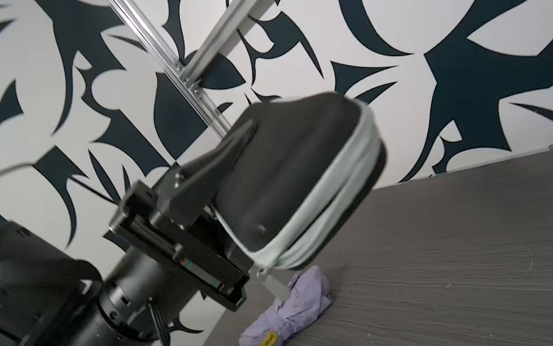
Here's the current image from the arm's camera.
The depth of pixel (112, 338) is 201 mm.
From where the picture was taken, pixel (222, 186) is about 182 mm away.
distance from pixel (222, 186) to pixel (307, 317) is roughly 352 mm
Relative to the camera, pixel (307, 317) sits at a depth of 464 mm.
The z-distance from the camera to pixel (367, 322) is 410 mm.
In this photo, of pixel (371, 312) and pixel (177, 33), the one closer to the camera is pixel (371, 312).
